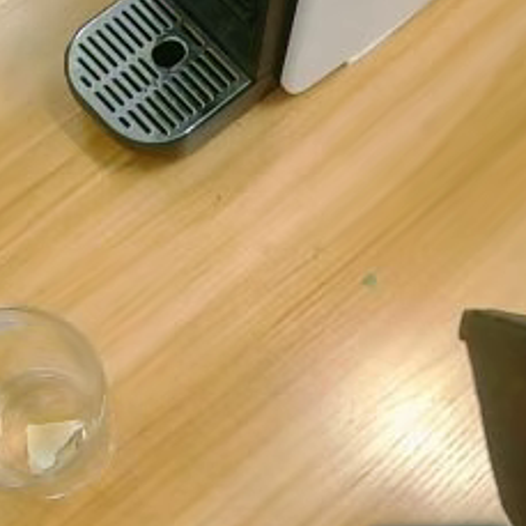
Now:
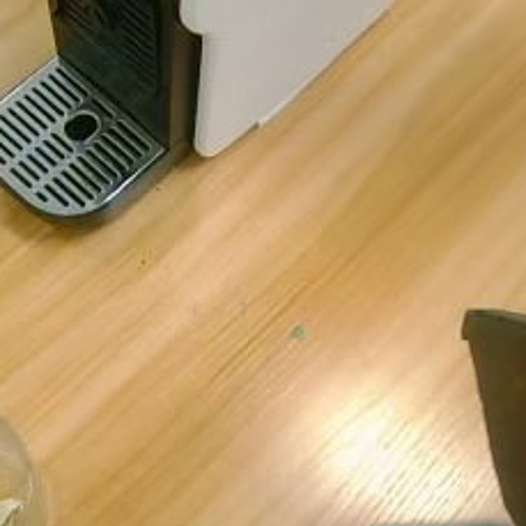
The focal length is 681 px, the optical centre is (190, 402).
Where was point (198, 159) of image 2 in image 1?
[283, 95]
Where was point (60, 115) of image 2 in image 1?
[148, 41]
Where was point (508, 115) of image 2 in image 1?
out of view
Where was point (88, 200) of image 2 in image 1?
[170, 129]
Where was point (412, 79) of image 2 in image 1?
[511, 27]
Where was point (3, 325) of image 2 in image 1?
[76, 249]
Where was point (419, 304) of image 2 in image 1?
[497, 260]
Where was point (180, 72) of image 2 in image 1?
out of view
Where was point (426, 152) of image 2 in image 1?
[518, 105]
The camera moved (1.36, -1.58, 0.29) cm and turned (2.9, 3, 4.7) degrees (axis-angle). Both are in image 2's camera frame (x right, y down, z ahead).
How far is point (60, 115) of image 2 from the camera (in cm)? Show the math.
In image 1: (148, 41)
Lens distortion: small
Corrected for the turn = (148, 41) rotated by (-2.9, -3, -4.7) degrees = (86, 88)
Parallax in y = 88 − 115 = -27 px
Pixels from centre = 88 − 402 = -314 px
Depth = (focal length × move down − pixels from centre × move ahead) / parallax = (681 × (-1.58) − (-314) × 0.29) / (-27) = (-1075.98 − (-91.06)) / (-27) = -984.92 / (-27) = 36.5 cm
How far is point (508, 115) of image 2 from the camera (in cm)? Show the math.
In image 1: out of view, so can't triangulate
Estimated depth ≈ 41.4 cm
